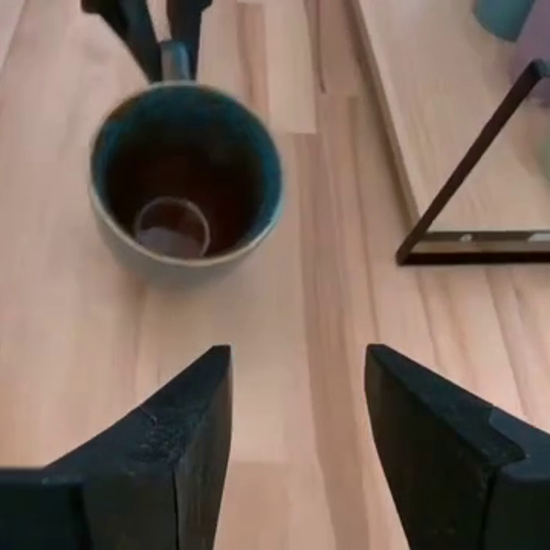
What's the forward offset of the teal mug at x=185, y=190 from the fingertips along the tool axis? Answer: 8.7 inches
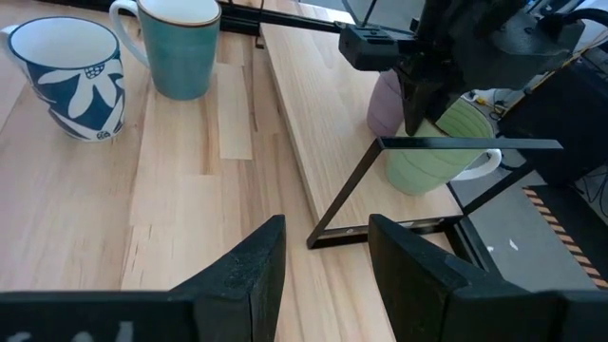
What's the forward offset of the white handle at x=476, y=172 from the fingertips along the tool axis? Answer: 9.4 inches
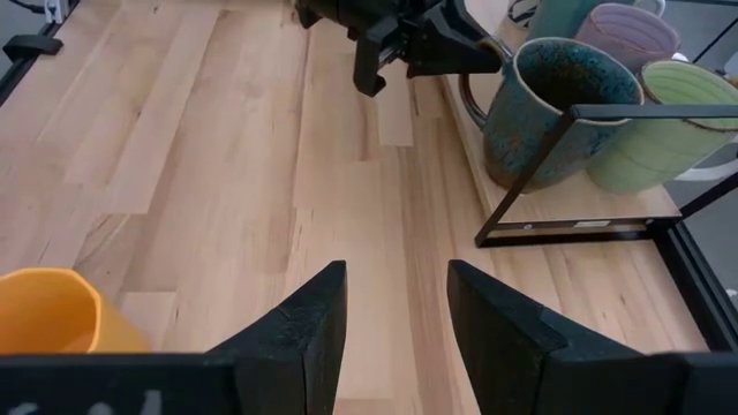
What's the forward offset of the lilac mug at x=620, y=29 from the fingertips along the tool axis? Answer: 11.7 inches
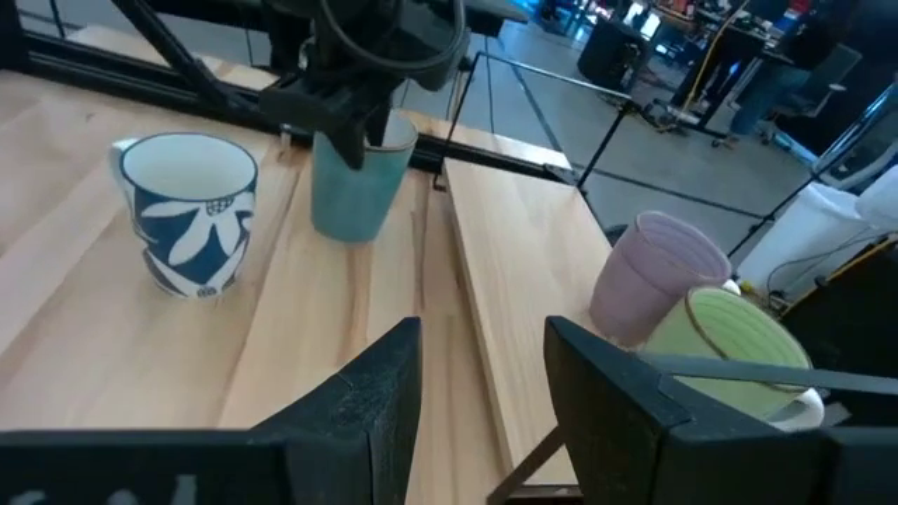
What's the forward offset of the green mug at x=734, y=334 from the fingertips along the tool axis? Answer: 7.2 inches
